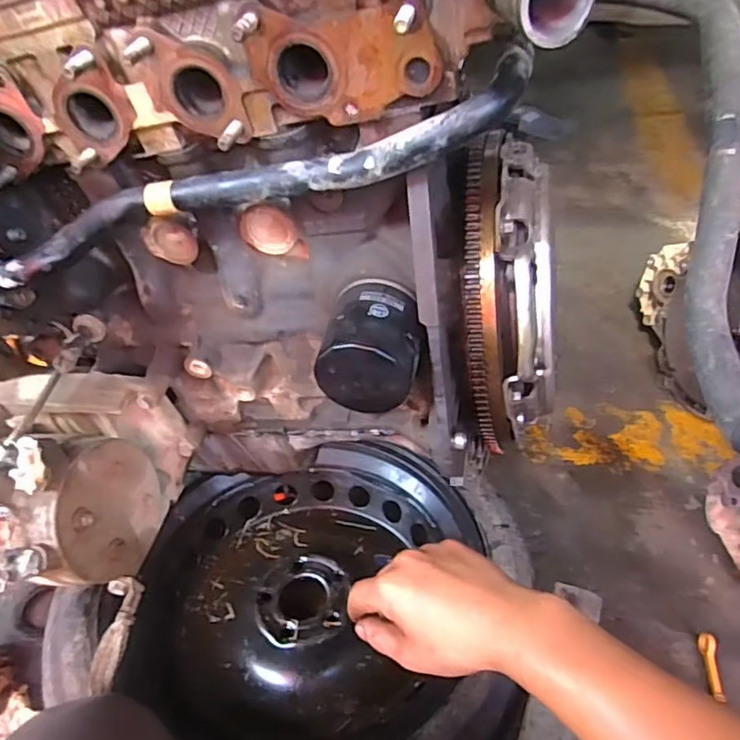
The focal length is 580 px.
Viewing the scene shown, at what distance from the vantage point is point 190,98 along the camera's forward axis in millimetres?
385

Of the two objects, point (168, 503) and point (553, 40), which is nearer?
point (553, 40)

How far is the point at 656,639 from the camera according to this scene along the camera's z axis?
79.6cm

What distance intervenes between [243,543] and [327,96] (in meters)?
0.78

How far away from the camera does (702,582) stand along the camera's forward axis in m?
0.87

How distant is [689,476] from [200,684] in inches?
36.29

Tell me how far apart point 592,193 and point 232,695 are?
1827mm

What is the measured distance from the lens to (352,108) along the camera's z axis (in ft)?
1.18

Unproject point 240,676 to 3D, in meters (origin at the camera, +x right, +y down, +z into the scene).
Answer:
(-0.183, 0.435, 0.792)

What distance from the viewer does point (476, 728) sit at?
612 millimetres

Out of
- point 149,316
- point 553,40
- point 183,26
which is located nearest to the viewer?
point 553,40

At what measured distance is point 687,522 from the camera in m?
0.97

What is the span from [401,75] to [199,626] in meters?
0.80

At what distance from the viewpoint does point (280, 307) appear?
0.48 m

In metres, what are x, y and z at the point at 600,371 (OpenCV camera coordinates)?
(0.513, 0.008, 1.266)

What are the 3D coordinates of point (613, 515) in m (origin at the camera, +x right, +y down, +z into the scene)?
(0.426, 0.257, 0.975)

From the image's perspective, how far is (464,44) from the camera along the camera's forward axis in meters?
0.34

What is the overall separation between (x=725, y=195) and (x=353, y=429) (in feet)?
1.08

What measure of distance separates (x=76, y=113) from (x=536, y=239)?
0.32 metres

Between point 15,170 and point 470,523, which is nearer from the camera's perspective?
point 15,170

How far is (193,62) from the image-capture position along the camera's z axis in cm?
36.3

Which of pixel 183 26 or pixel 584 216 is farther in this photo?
pixel 584 216

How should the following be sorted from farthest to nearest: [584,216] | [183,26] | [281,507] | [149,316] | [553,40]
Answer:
[584,216]
[281,507]
[149,316]
[183,26]
[553,40]
